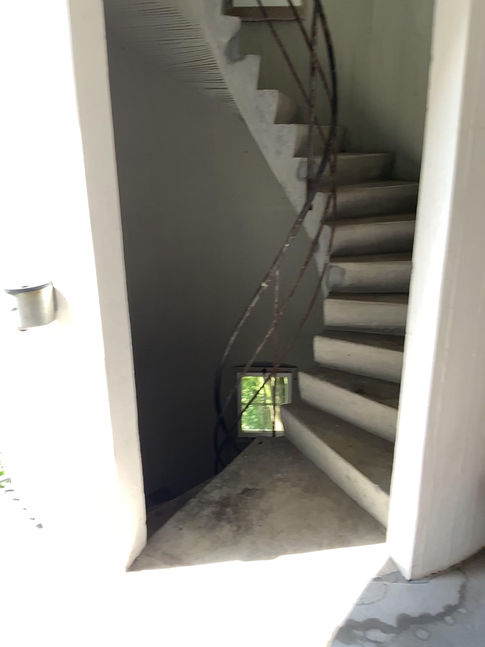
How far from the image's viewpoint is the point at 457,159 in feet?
5.22

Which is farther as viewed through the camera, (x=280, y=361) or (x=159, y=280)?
(x=280, y=361)

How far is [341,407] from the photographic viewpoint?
281cm

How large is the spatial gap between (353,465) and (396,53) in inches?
111

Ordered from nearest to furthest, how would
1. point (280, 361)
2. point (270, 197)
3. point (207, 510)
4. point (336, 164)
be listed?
point (207, 510) → point (336, 164) → point (270, 197) → point (280, 361)

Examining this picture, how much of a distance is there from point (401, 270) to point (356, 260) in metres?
0.27

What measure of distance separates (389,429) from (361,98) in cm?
251

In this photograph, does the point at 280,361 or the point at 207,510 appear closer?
the point at 207,510

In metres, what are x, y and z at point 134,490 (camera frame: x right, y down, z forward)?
(-0.41, 0.67, 2.06)

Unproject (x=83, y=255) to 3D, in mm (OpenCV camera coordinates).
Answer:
(-504, -195, 1717)

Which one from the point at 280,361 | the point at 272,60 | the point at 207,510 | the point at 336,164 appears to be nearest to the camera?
the point at 207,510

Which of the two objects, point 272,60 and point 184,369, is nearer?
point 272,60

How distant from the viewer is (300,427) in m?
2.93

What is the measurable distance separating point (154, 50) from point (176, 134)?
603 mm

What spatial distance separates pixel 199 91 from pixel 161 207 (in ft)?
2.92

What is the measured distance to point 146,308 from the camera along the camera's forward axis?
4.28 meters

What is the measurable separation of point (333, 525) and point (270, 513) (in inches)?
11.2

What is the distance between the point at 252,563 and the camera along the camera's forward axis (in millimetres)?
2127

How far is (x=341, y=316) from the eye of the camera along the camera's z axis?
10.0 feet

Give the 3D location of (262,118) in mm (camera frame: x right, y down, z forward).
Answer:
(127, -1180, 3215)

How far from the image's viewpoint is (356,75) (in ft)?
12.8

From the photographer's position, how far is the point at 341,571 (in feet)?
6.85

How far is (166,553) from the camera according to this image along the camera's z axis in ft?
7.15
